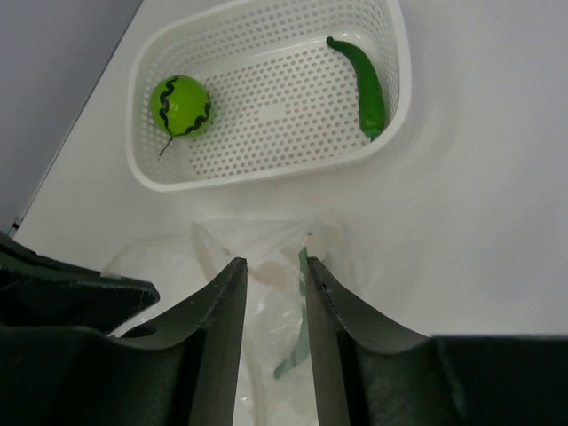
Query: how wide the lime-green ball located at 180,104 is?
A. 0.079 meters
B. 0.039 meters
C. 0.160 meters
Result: A
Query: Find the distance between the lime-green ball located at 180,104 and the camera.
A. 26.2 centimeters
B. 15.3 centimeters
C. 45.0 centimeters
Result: C
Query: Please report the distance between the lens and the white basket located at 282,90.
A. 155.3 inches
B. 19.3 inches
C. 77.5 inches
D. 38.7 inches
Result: B
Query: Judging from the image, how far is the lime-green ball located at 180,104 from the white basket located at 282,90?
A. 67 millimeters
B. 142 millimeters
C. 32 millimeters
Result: B
